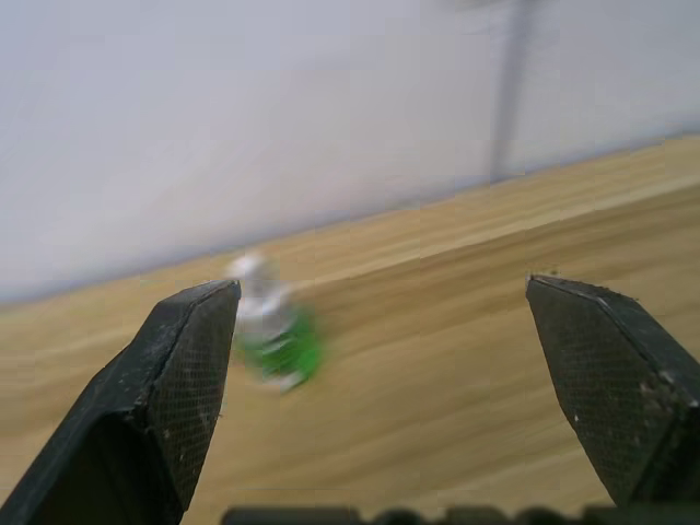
- Could you estimate how far pixel (486,142) is from the camera?
- 30 centimetres.
- Tell me the distance from the viewpoint to pixel (446,173).
- 31 centimetres.
- pixel (303,181) or pixel (205,404) nearer to camera
- Pixel (205,404).
- Between pixel (626,493) and pixel (20,26), what's closest to the camera?
- Pixel (626,493).
